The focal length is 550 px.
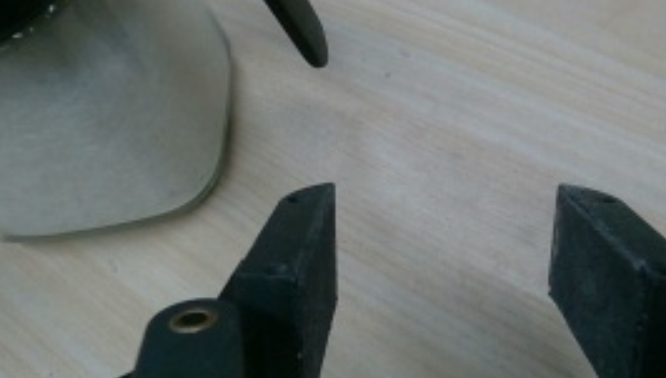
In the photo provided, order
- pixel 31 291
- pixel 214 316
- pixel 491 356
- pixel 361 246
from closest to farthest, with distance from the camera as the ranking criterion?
pixel 214 316 → pixel 491 356 → pixel 361 246 → pixel 31 291

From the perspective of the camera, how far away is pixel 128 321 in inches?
5.66

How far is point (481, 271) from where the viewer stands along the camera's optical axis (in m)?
0.124

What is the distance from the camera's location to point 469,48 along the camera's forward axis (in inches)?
6.27

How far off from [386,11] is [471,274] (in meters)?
0.094

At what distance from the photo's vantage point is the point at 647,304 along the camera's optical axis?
0.213 ft

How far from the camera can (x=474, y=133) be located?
0.144 m

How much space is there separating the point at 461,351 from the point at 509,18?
0.102m

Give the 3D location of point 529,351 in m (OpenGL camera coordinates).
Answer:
(0.042, -0.035, -0.113)

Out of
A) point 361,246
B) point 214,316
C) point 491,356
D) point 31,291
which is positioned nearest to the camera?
point 214,316

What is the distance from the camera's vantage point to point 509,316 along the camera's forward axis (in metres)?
0.118

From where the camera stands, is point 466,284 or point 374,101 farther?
point 374,101

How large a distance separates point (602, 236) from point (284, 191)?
0.091 meters

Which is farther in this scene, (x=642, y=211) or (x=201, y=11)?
(x=201, y=11)

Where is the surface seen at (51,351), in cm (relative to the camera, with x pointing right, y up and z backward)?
(-7.0, -4.1, -14.5)

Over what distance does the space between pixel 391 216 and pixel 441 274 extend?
0.020m

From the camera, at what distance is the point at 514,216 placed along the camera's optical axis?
0.423ft

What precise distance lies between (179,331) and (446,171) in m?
0.090

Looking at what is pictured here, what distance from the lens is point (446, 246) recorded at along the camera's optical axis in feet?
0.426

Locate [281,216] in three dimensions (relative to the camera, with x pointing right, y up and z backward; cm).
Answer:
(-0.8, -0.4, -8.9)

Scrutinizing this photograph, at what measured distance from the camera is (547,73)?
147mm

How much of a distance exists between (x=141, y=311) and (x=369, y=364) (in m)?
0.061

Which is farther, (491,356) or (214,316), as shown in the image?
(491,356)
